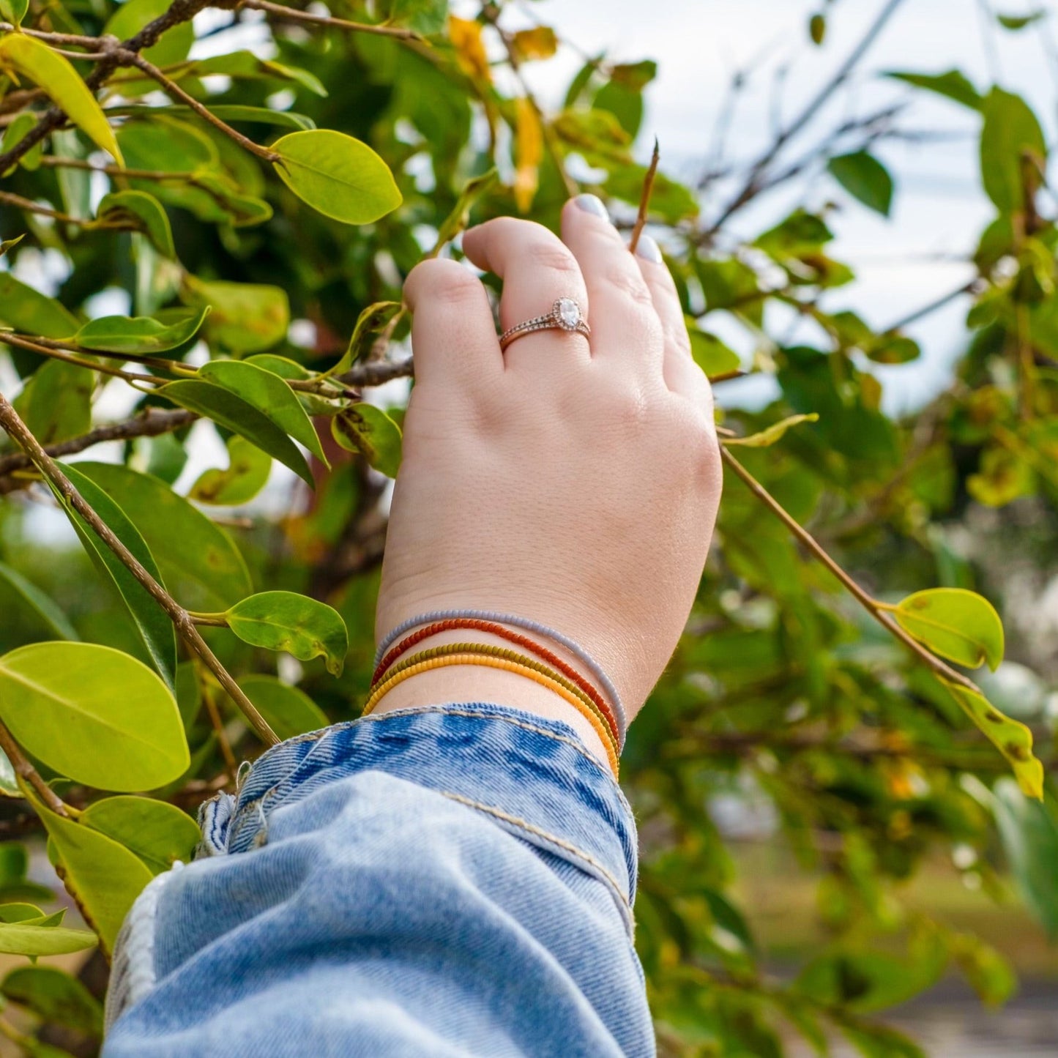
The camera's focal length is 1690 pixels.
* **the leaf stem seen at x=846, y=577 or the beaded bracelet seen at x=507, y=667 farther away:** The leaf stem.
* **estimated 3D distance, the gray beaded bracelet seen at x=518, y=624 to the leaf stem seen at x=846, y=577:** 0.124m.
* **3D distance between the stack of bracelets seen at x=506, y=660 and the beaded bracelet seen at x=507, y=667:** 0.002m.
